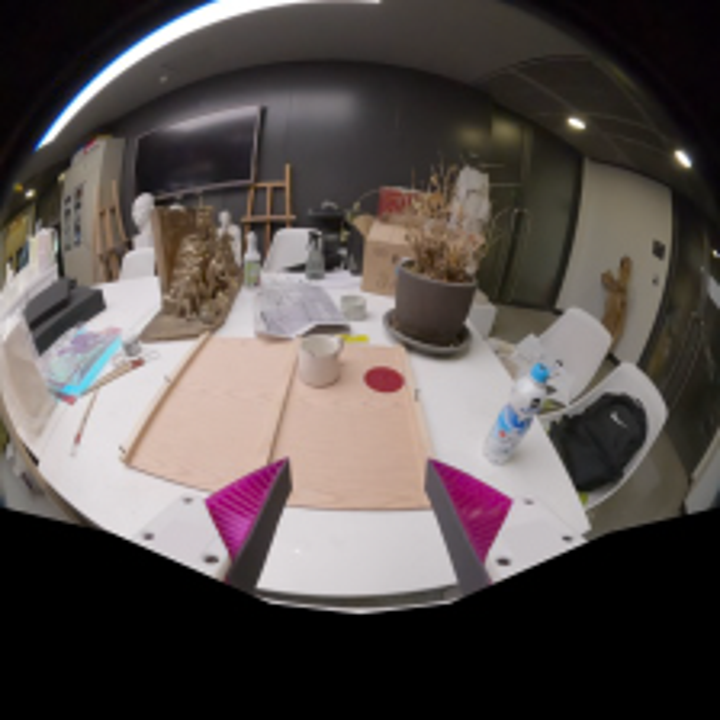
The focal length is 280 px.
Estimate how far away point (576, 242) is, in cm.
281.6
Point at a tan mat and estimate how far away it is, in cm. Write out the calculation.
Position in the image: (290, 419)
Endpoints: (281, 427), (422, 427)
Size in the image = 422 - 281 = 141 px
Physical size ≈ 26.2 cm
Distance from the camera = focal length · physical size / size in the image = 280 · 26.2 / 141 = 52.0 cm
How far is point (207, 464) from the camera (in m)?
0.396
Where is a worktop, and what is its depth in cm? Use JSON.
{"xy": [355, 554], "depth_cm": 31.2}
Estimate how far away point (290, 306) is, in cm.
90.4
